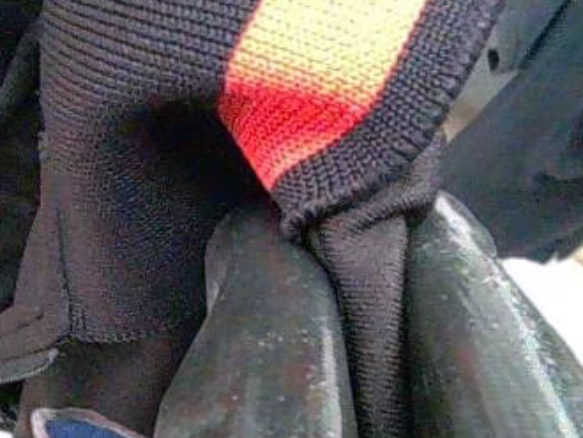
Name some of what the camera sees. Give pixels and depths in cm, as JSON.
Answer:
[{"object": "cloth", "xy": [191, 18], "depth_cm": 6.7}]

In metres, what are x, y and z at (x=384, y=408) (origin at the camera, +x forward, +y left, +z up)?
(0.064, -0.008, -0.017)

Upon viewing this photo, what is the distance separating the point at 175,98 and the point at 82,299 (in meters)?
0.043

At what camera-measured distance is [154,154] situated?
0.082m

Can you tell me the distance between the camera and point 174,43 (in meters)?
0.068

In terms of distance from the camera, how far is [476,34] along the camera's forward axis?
73mm

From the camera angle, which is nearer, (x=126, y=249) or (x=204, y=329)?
(x=204, y=329)

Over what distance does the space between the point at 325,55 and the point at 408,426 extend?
3.5 centimetres

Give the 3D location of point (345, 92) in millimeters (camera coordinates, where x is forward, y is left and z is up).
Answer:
(68, -5, 12)

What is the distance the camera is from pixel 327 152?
69mm

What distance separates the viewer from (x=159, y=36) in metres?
0.068

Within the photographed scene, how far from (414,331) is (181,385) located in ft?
0.072

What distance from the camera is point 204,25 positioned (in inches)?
2.64

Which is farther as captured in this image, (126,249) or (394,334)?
(126,249)

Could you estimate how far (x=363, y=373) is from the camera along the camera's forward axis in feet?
0.216

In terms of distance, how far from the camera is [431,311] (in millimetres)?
66

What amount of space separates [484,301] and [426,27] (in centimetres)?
2.7
